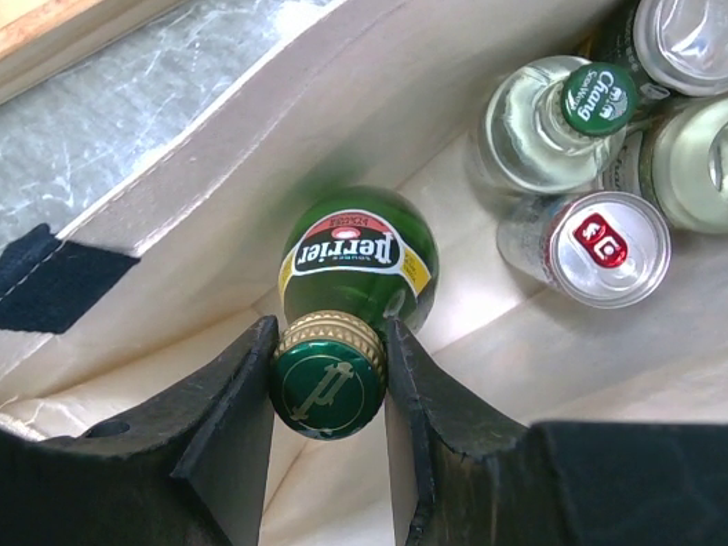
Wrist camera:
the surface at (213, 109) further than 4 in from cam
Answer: Yep
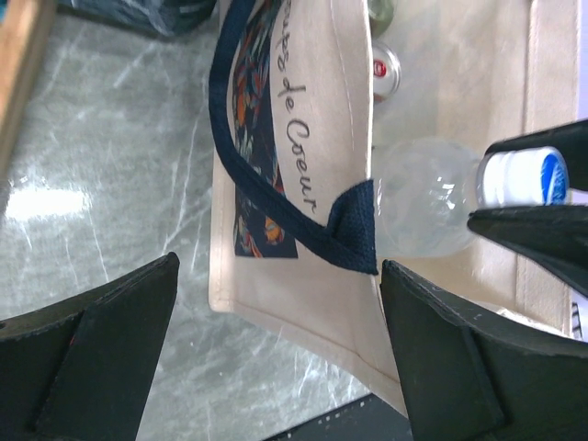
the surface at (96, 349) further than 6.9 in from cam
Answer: Nope
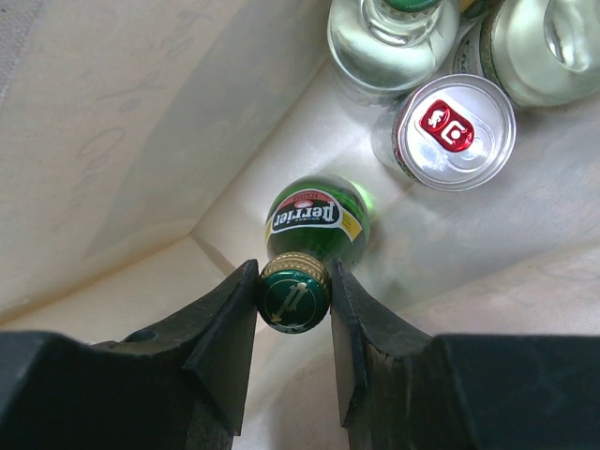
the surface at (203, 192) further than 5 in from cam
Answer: Yep
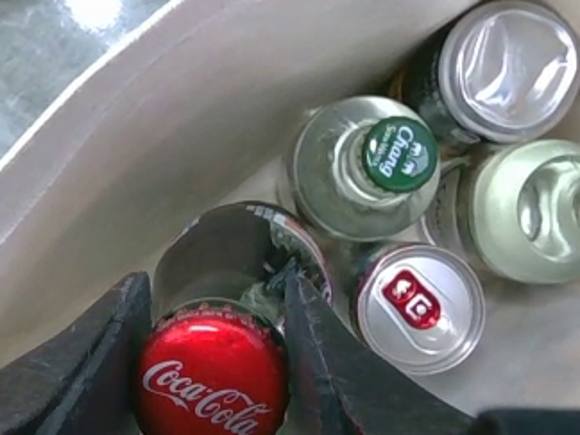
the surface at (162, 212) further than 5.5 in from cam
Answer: Yep
